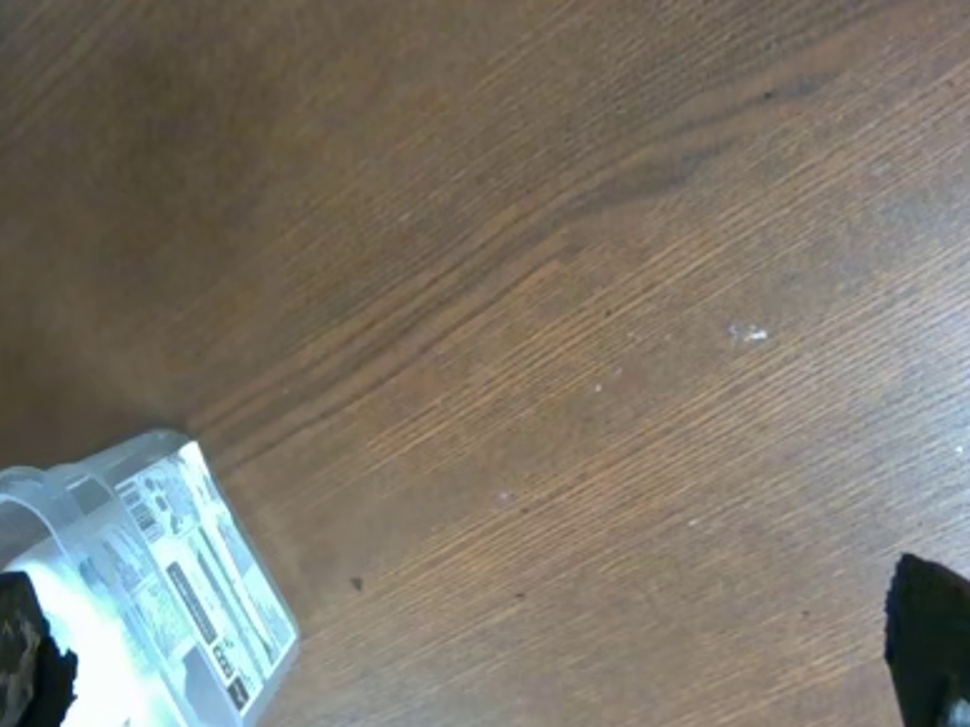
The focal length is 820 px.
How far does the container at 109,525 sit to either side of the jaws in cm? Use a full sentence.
To line the gripper up with the container at 109,525, it needs to move 10.7 centimeters left.
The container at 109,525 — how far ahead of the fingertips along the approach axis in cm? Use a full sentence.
The along-axis distance from the fingertips to the container at 109,525 works out to 14.0 centimeters.
